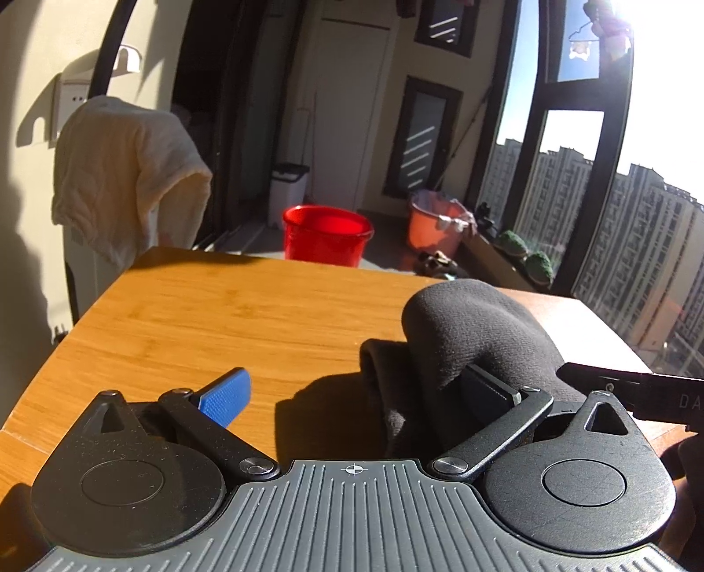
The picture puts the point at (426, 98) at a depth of 85.2 inches.
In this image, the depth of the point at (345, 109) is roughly 84.7 inches.
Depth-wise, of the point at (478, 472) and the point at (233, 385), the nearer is the point at (478, 472).
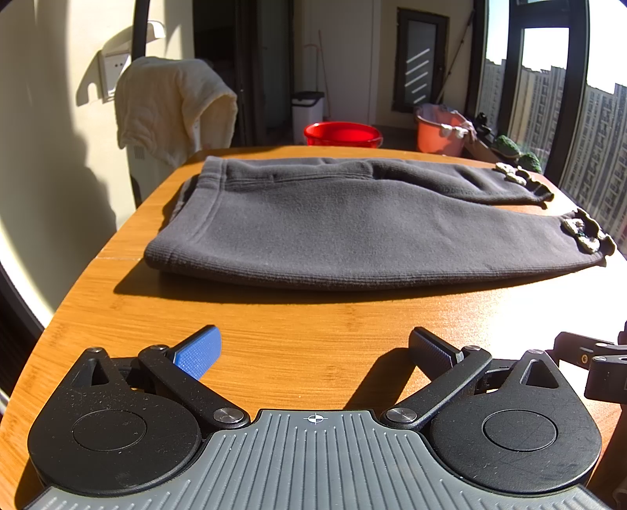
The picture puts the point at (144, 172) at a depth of 17.0 inches.
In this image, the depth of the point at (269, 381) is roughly 5.5 inches.
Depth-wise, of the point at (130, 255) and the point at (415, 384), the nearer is the point at (415, 384).
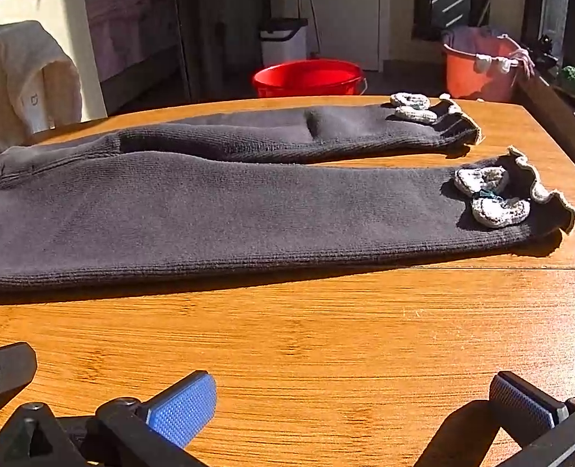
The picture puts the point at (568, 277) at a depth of 7.3 inches.
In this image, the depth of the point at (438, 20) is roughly 85.1 inches.
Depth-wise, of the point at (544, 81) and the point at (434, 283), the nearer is the point at (434, 283).
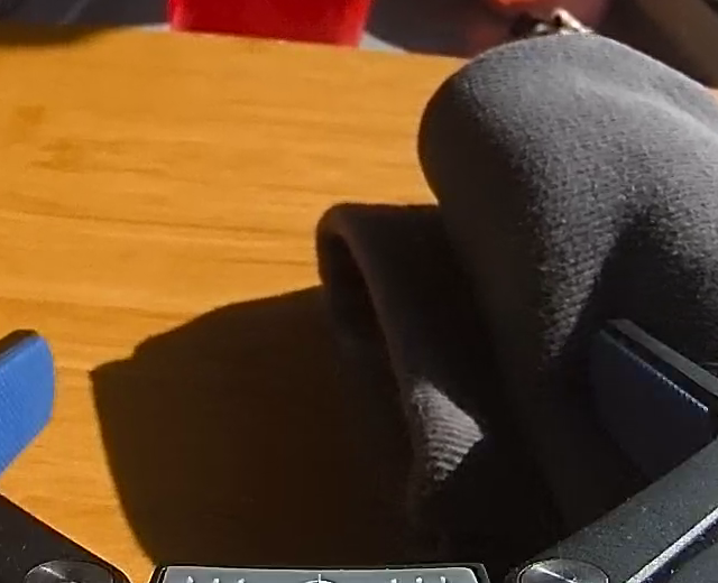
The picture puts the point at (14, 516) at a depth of 2.9 inches.
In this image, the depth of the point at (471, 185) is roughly 6.6 inches.
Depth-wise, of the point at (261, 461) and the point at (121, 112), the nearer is the point at (261, 461).
